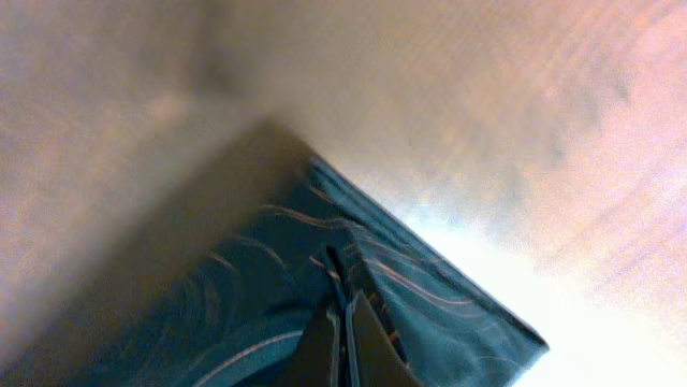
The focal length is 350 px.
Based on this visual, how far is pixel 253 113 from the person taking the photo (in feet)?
0.603

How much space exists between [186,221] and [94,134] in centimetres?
6.3

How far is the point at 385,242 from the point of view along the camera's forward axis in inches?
8.07

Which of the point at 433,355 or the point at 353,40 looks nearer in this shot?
the point at 353,40

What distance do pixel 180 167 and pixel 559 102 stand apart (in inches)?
8.48

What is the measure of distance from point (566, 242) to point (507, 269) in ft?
0.134

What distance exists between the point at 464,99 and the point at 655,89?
11.8 centimetres

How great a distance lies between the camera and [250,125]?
18.5 centimetres

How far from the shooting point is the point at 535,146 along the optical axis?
0.203 meters

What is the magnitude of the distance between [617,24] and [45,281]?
34.8 cm

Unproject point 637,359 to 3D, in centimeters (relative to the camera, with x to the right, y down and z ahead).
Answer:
(20.4, 11.5, 23.8)

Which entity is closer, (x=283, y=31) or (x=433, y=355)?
(x=283, y=31)

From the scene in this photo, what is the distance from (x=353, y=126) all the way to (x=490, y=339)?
0.532ft

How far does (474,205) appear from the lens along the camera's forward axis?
8.10 inches

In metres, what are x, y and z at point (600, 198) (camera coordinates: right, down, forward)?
(0.161, 0.004, 0.213)

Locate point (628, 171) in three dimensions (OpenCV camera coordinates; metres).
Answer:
(0.177, -0.013, 0.212)

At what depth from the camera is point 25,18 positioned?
16.5 centimetres

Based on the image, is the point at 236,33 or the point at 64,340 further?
the point at 64,340

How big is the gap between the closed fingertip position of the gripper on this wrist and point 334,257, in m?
0.110

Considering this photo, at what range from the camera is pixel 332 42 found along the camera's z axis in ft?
0.595

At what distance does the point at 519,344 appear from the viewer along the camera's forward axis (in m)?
0.226

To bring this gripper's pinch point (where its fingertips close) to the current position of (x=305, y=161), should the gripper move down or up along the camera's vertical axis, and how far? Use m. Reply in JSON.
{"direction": "up", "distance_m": 0.051}

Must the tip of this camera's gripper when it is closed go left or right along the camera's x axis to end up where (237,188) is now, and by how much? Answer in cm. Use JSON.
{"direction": "left", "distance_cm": 5.6}

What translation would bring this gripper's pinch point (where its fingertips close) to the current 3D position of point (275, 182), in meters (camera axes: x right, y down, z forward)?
(-0.035, -0.040, 0.097)

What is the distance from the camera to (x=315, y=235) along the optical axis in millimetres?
200
